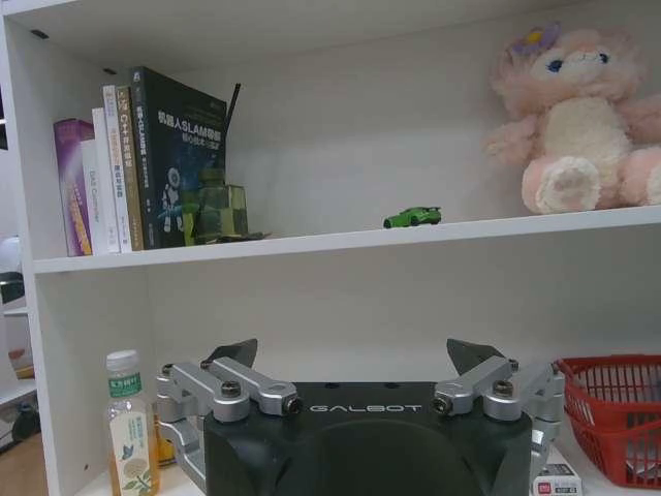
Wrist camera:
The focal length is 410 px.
1. Roughly how far is the tiny green toy car at (412,217) from the tea bottle at (129,424) in the actual scene?
It's about 47.0 cm.
2. depth of the tiny green toy car at (412,217)
The tiny green toy car at (412,217) sits about 50.1 cm away.
3. In this picture, how far from the camera is the tea bottle at (129,424)?
Estimated at 55.0 cm.
4. Guess how far the spot at (623,134) is from the lens.
I'd estimate 50.6 cm.
5. Need depth of the spot at (422,348) from the camera.
69.5 cm, roughly.
6. Report the point-to-point distance between the spot at (623,134) and the spot at (251,31).
About 54.1 cm.
7. From the camera, how far is the spot at (251,31)?
It's 62.4 cm away.
